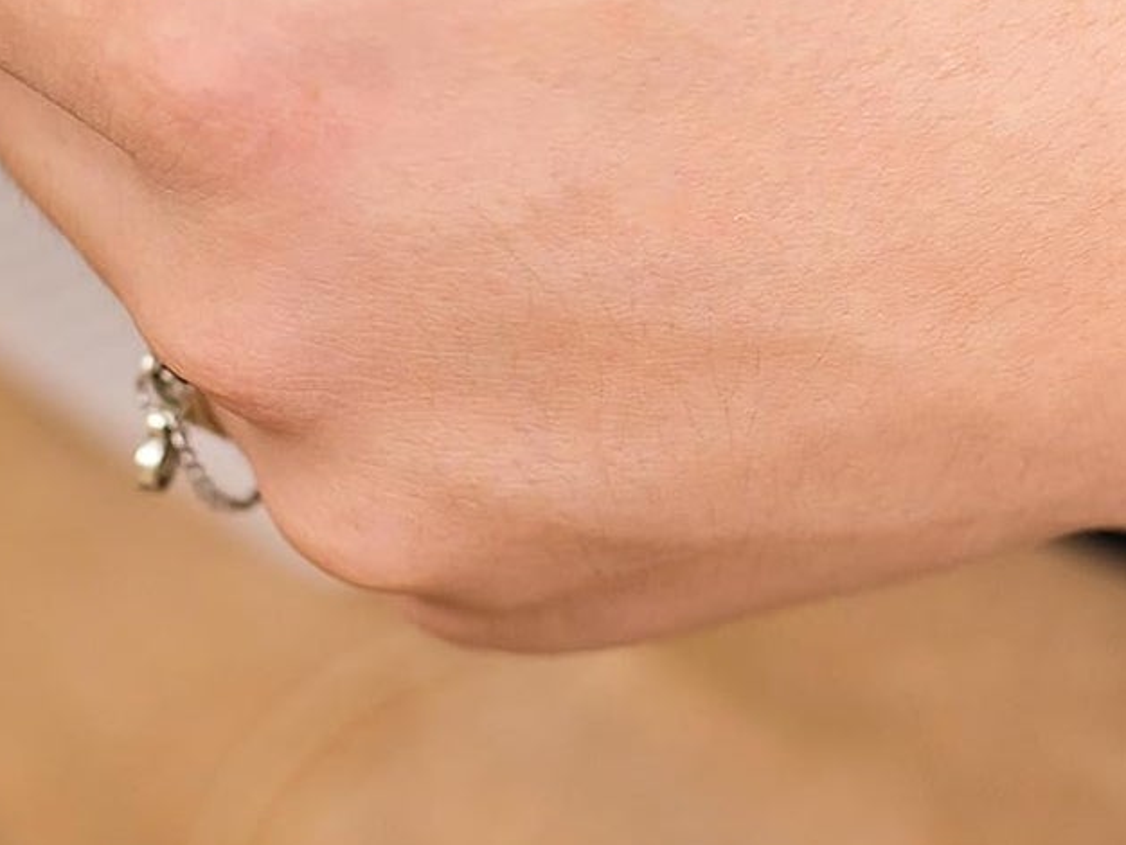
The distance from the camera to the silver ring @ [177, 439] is 0.302 meters.
